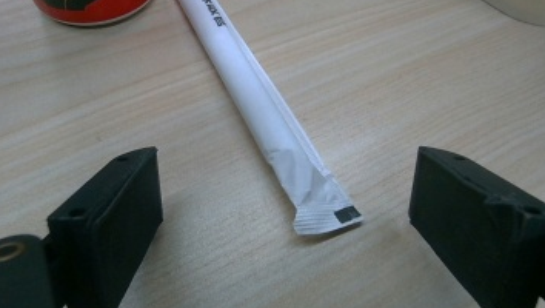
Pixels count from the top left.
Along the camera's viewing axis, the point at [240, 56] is 13 centimeters out.
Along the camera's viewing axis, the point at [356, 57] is 15 centimeters out.
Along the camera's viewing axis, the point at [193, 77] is 14 centimeters out.
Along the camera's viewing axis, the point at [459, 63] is 15 centimeters out.
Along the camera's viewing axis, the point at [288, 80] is 14 centimeters out.
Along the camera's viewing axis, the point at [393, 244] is 11 centimeters out.
